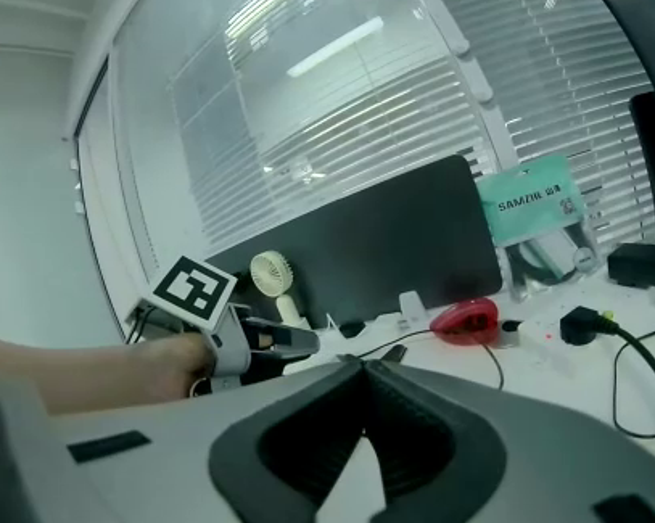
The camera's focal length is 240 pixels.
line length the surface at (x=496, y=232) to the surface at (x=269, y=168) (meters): 0.51
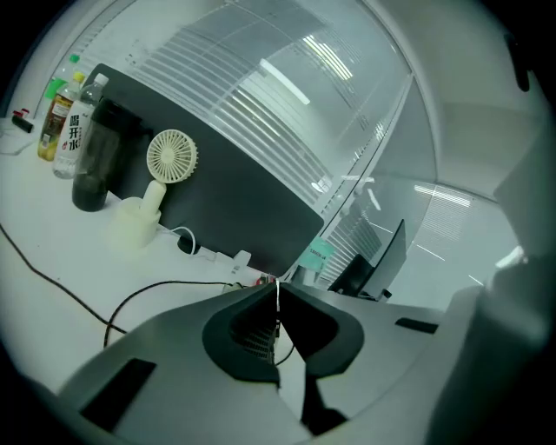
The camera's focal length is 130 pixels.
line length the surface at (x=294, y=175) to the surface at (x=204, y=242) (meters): 0.30
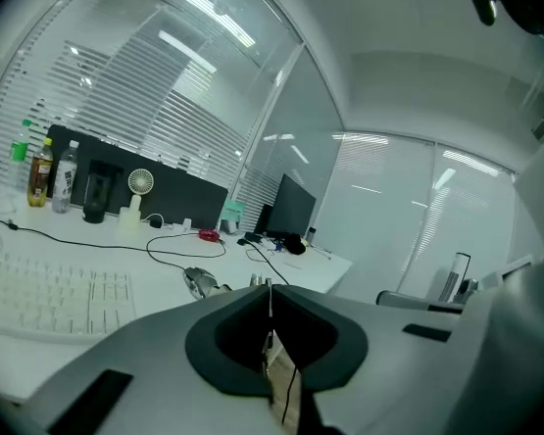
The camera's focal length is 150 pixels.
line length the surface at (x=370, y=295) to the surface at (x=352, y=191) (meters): 1.19
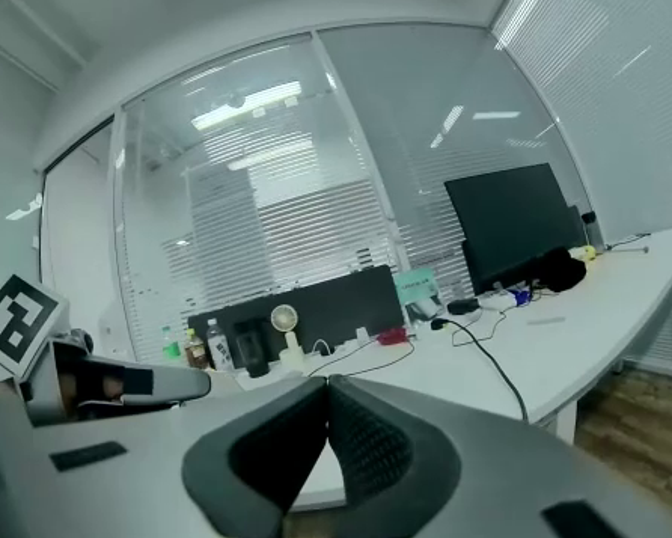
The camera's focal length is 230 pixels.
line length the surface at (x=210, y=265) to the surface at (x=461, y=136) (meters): 1.28
